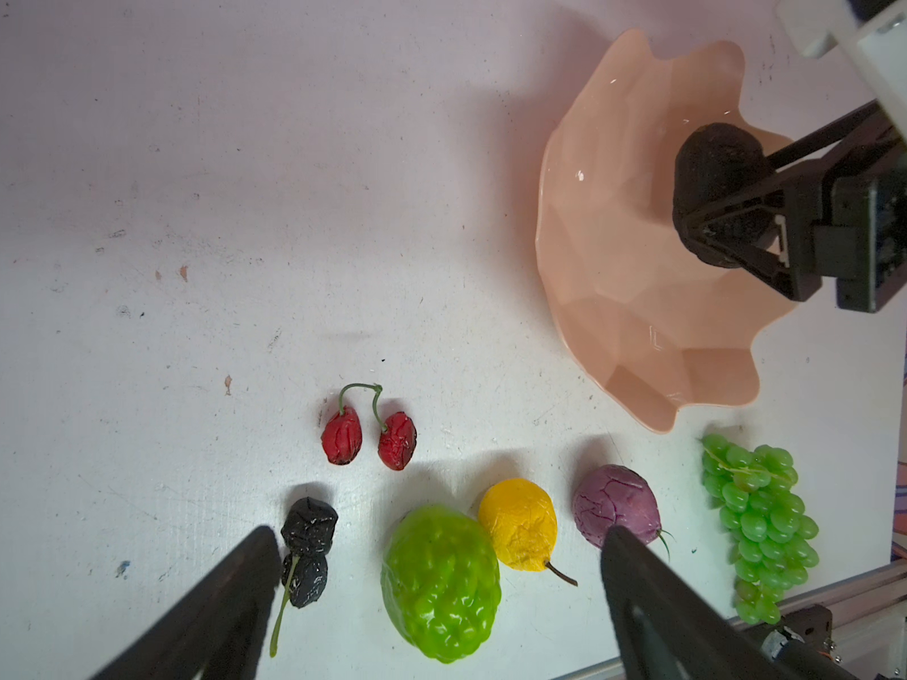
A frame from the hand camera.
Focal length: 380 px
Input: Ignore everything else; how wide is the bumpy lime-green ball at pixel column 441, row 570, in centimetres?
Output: 7.0 cm.
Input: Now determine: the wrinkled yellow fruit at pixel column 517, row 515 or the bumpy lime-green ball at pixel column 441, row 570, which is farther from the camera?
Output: The wrinkled yellow fruit.
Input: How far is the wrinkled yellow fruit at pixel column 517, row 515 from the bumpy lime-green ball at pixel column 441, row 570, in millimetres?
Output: 64 mm.
